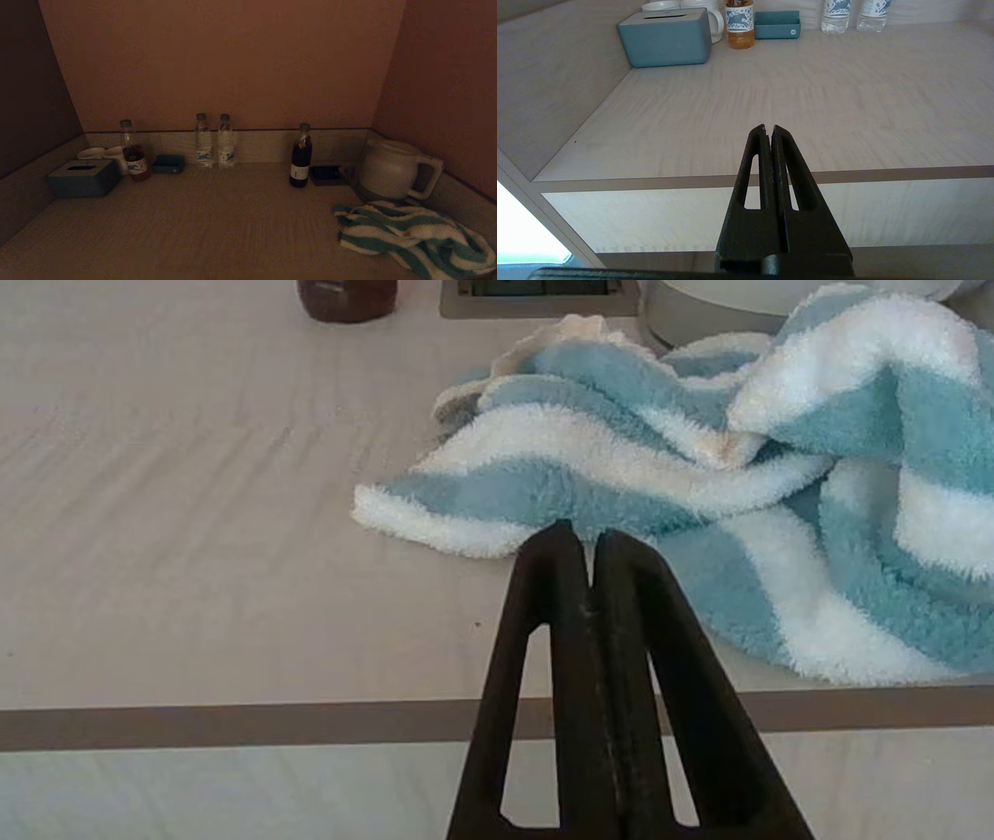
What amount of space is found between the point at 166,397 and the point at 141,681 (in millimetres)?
232

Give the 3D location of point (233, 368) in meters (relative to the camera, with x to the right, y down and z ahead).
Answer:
(-0.154, -0.112, 0.519)

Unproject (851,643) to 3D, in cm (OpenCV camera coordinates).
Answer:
(11.8, 2.8, 28.8)

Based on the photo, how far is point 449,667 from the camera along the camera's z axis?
30.7 cm

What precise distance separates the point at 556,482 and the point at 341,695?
0.386 feet

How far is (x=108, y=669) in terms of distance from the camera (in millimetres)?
310

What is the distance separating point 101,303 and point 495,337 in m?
0.277

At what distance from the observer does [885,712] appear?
0.299 metres

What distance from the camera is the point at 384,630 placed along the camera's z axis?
0.325 m

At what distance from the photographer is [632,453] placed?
356 millimetres

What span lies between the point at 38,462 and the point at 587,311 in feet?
1.119

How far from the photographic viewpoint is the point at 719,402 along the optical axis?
0.371m

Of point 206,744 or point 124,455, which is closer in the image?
point 206,744

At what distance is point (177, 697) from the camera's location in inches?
11.75

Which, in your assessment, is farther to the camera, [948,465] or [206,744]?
[206,744]

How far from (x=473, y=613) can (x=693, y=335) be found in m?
0.232

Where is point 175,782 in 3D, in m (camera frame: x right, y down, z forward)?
(-0.114, 0.079, 0.310)

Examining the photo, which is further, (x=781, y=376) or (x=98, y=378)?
(x=98, y=378)

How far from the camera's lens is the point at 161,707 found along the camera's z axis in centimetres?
29.5

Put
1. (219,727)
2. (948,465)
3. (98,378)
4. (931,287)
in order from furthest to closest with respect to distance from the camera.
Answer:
(98,378) → (931,287) → (219,727) → (948,465)

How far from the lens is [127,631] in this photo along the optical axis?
1.076ft

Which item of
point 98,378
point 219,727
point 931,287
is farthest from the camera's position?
point 98,378

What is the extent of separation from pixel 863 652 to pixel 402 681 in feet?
0.513
